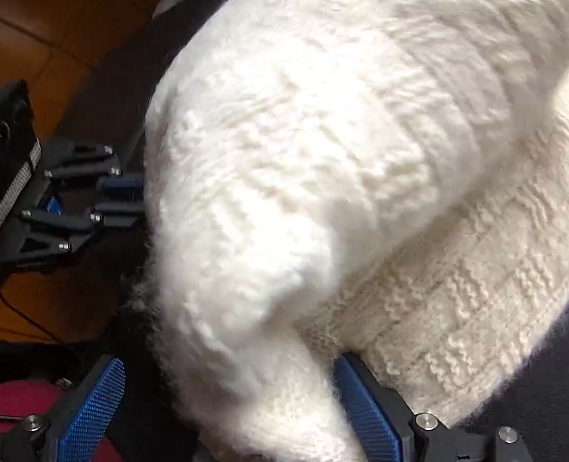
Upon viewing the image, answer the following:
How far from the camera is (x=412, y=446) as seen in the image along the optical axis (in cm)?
6.3

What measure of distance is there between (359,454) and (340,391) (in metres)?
0.025

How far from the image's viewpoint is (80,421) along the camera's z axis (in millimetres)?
63

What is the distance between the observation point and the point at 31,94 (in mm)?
827

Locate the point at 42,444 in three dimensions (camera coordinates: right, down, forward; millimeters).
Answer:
(-59, 54, 49)

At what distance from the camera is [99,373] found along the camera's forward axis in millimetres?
85

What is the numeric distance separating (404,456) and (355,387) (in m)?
0.032

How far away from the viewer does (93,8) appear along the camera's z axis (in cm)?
92.9

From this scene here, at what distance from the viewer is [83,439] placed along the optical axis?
0.062 meters

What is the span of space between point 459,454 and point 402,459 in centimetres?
1.7

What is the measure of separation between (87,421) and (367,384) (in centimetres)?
8.7

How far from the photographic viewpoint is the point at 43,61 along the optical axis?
0.836 m

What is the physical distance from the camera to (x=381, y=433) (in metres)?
0.071

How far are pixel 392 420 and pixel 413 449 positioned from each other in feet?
0.037

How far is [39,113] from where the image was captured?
0.870 metres

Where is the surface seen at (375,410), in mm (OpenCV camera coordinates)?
(28, 49, 78)

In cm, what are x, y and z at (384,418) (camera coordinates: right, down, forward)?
(3.0, 5.0, 7.4)

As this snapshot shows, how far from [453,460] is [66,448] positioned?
96 mm
